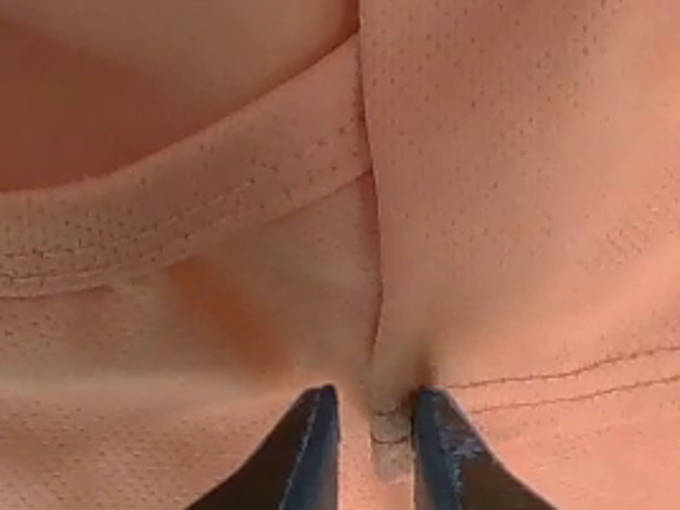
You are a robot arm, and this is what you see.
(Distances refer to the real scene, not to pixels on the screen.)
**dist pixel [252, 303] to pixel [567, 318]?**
48 mm

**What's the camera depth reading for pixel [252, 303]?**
137 mm

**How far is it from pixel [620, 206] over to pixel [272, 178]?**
49 mm

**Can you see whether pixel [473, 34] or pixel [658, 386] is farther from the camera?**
pixel [658, 386]

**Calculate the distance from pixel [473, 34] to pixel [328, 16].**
18 mm

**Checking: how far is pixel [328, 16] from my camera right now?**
124 mm

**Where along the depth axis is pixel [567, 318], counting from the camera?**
149 mm

